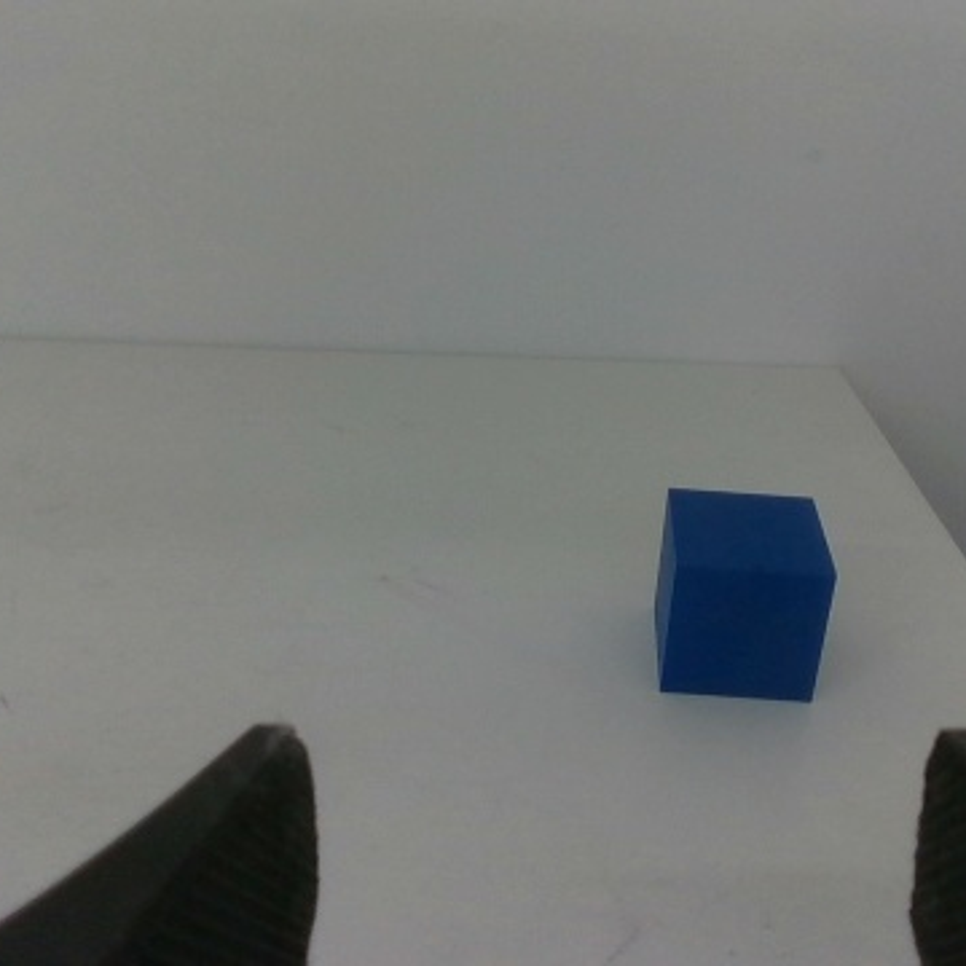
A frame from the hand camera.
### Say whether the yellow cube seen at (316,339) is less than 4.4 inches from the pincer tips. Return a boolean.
no yellow cube in view

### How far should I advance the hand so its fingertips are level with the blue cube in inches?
9.3

